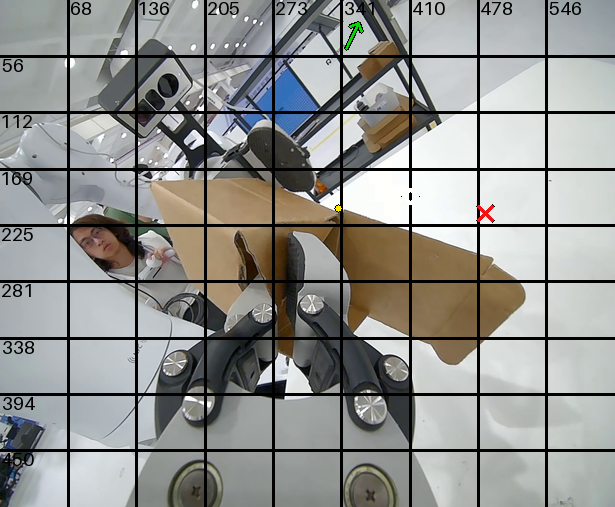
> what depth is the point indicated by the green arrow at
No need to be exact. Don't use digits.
two thousand five hundred eighty-nine millimetres
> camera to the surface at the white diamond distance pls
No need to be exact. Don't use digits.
four hundred six millimetres
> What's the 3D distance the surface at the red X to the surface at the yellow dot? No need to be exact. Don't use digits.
three hundred five millimetres
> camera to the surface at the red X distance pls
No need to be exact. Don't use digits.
two hundred eighty-seven millimetres
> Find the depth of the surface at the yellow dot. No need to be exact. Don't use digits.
five hundred forty-nine millimetres
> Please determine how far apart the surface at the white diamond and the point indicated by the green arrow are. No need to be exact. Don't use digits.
three thousand three hundred eighty-five millimetres
